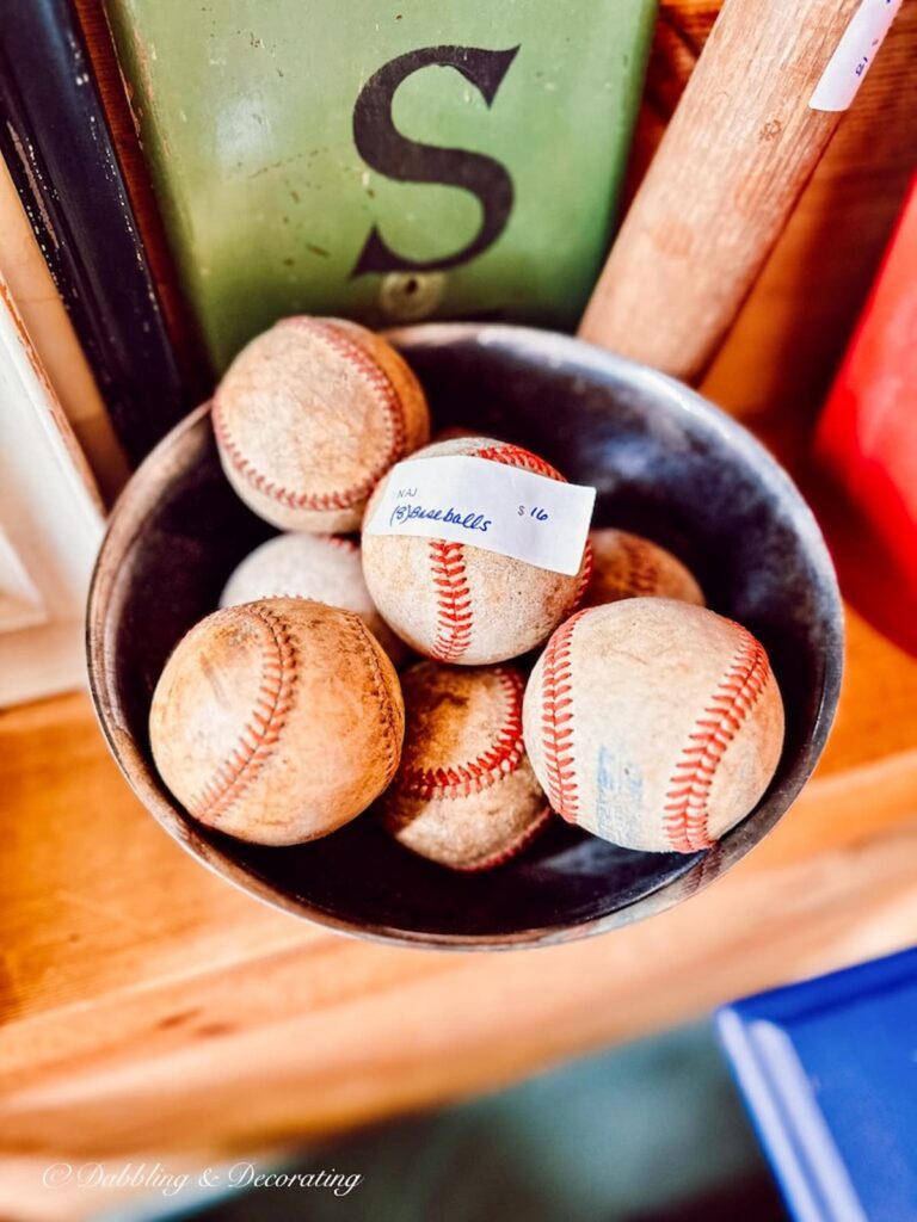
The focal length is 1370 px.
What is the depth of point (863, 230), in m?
0.545
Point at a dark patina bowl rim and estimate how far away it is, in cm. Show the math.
Location: (539, 933)
Endpoints: (98, 714), (831, 579)
Size in pixels = √((831 - 98)² + (714 - 579)²) = 745 px
True size ≈ 23.2 cm
Depth = focal length · true size / size in pixels = 1370 · 23.2 / 745 = 42.7 cm
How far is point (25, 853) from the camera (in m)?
0.498
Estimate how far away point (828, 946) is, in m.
0.593
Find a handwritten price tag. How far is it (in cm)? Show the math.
Location: (488, 508)
Endpoints: (383, 492), (589, 528)
Size in pixels = √((589 - 383)² + (528 - 492)²) = 209 px
True size ≈ 6.3 cm
Depth = focal length · true size / size in pixels = 1370 · 6.3 / 209 = 41.3 cm
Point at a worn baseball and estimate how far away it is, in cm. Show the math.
Location: (653, 722)
Endpoints: (539, 664), (768, 783)
Size in pixels = √((768 - 539)² + (783 - 664)²) = 258 px
True size ≈ 7.4 cm
Depth = focal length · true size / size in pixels = 1370 · 7.4 / 258 = 39.3 cm
